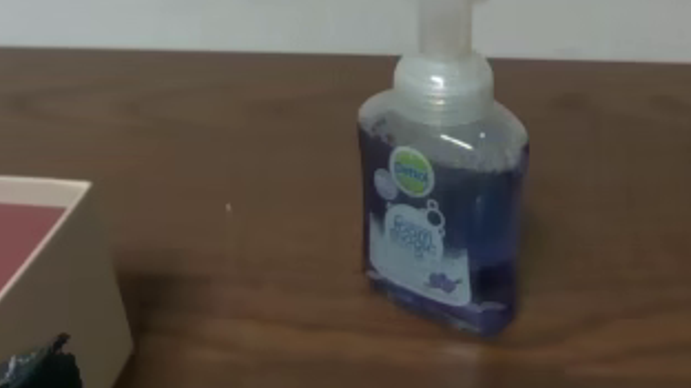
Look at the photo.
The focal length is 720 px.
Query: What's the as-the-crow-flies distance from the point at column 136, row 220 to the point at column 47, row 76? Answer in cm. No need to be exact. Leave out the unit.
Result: 23
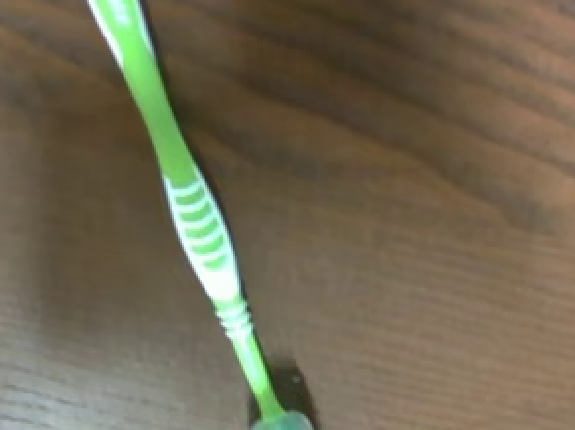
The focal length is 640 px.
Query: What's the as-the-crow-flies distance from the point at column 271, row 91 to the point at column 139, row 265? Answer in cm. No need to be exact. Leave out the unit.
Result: 6
